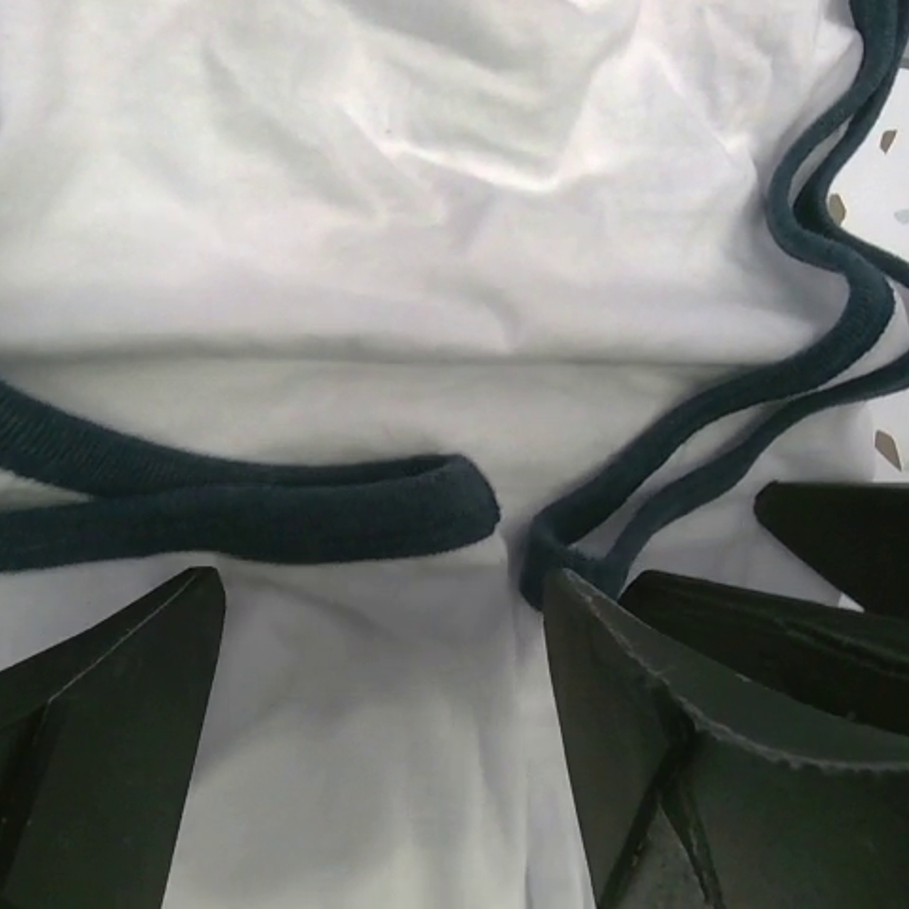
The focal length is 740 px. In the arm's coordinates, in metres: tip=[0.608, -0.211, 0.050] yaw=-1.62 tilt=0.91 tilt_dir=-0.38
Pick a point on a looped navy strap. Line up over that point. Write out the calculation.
Looped navy strap: pixel (807, 231)
Going straight down, the gripper lands at: (342, 566)
Gap right in the picture ~ 0.122 m
Gap up in the picture ~ 0.086 m
Picture right, in the arm's axes = (cos(yaw), sin(yaw)) = (cos(-1.62), sin(-1.62)) = (-0.049, -0.999)
Picture up, in the arm's axes = (-sin(yaw), cos(yaw)) = (0.999, -0.049)
Move = gap right * picture right + gap up * picture up = 0.122 * (-0.049, -0.999) + 0.086 * (0.999, -0.049) = (0.080, -0.126) m
Target = tip + move = (0.608, -0.211) + (0.080, -0.126) = (0.688, -0.337) m
Length of the move = sqrt(0.080**2 + (-0.126)**2) = 0.149 m
Already lined up (within 0.02 m)? 0.149 >= 0.02, so no
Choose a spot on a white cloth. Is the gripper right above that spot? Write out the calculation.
White cloth: pixel (298, 231)
Going straight down, the gripper lands at: (342, 566)
Gap right in the picture ~ -0.012 m
Gap up in the picture ~ 0.076 m
Picture right, in the arm's axes = (cos(yaw), sin(yaw)) = (cos(-1.62), sin(-1.62)) = (-0.049, -0.999)
Picture up, in the arm's axes = (-sin(yaw), cos(yaw)) = (0.999, -0.049)
Move = gap right * picture right + gap up * picture up = -0.012 * (-0.049, -0.999) + 0.076 * (0.999, -0.049) = (0.077, 0.008) m
Target = tip + move = (0.608, -0.211) + (0.077, 0.008) = (0.685, -0.203) m
Length of the move = sqrt(0.077**2 + 0.008**2) = 0.077 m
Lined up (within 0.02 m)? 0.077 >= 0.02, so no
